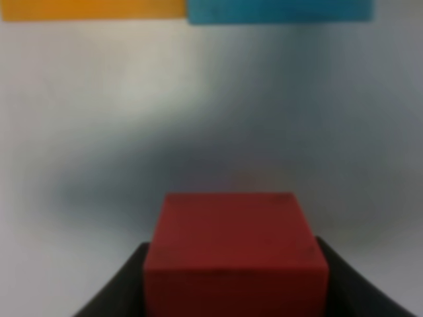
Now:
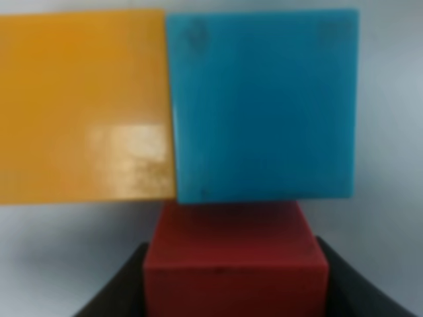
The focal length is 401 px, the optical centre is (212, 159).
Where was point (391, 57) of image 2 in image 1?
out of view
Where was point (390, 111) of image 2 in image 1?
out of view
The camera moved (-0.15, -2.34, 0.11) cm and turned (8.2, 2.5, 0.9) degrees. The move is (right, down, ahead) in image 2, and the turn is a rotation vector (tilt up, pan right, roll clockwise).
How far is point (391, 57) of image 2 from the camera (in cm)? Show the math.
Same point in image 1: out of view, so can't triangulate
Estimated depth ≈ 12.3 cm
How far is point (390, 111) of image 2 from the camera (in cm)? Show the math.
Same point in image 1: out of view, so can't triangulate
Estimated depth ≈ 12.6 cm
